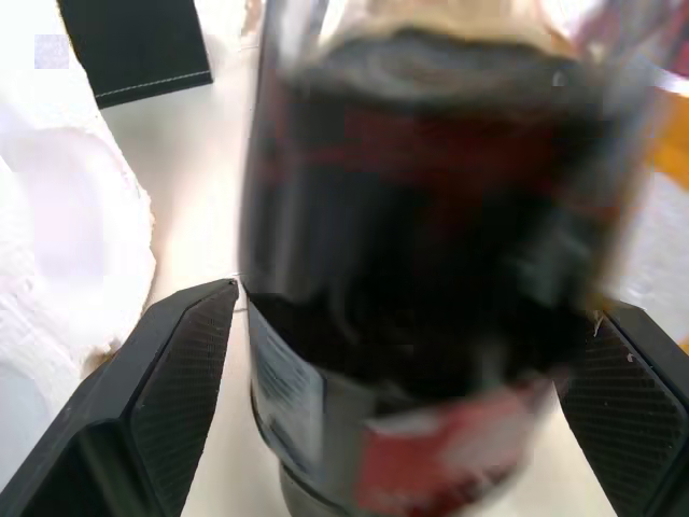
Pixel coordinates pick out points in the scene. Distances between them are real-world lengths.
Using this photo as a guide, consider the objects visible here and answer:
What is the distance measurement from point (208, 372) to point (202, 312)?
0.012 metres

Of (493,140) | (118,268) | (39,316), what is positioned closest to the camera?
(493,140)

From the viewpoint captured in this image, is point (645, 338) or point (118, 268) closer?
point (645, 338)

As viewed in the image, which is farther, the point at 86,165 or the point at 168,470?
the point at 86,165

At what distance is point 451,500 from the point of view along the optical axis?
0.075 meters

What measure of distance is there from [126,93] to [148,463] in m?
0.323

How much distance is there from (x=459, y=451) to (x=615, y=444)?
26 mm

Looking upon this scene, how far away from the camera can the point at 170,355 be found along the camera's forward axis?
6.6 centimetres

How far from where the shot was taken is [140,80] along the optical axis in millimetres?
311

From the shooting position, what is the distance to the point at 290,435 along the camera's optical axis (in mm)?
72

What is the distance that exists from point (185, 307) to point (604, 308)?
0.075 metres

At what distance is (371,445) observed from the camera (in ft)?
0.208

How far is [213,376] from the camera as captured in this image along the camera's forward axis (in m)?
0.084

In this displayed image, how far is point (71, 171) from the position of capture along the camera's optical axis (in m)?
0.152

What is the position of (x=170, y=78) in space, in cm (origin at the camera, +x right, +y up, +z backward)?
(-13.3, 13.9, -32.1)

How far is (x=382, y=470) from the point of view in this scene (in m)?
0.066

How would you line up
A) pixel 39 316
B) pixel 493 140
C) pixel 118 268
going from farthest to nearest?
1. pixel 118 268
2. pixel 39 316
3. pixel 493 140

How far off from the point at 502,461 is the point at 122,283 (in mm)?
164

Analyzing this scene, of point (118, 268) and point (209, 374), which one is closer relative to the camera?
point (209, 374)

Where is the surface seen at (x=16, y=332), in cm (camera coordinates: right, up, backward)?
(-9.2, -2.0, -11.8)

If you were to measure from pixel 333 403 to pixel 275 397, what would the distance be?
13 millimetres

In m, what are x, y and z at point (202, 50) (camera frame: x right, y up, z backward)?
(-0.108, 0.160, -0.321)

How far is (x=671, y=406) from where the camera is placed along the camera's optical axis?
6.1cm
